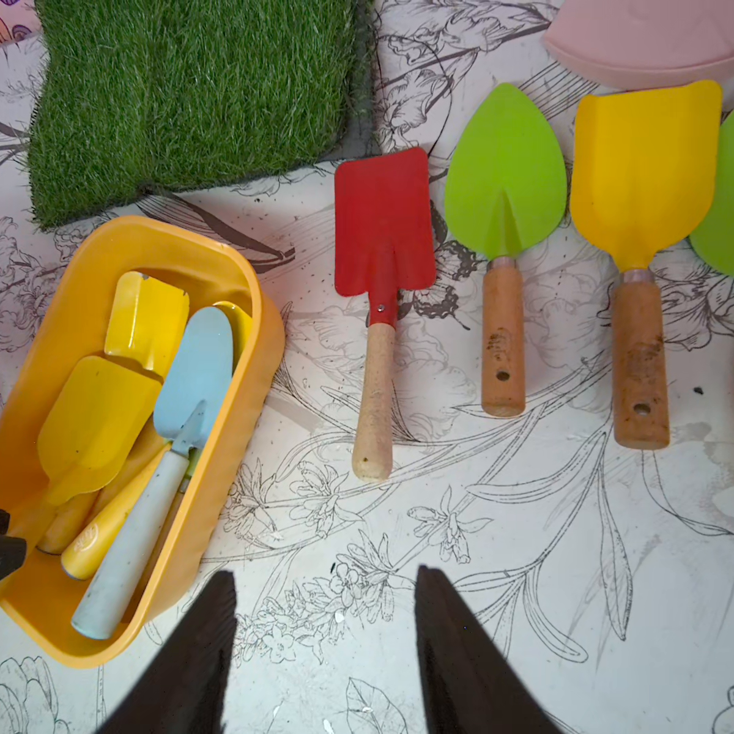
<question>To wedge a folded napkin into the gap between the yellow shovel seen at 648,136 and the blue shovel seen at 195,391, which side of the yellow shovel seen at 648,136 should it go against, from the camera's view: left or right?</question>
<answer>left</answer>
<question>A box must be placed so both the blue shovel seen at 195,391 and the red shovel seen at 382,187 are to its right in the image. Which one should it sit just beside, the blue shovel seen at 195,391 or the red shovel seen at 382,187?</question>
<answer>the blue shovel</answer>
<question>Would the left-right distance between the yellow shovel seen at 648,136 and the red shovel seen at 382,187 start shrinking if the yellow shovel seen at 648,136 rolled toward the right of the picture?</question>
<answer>no</answer>
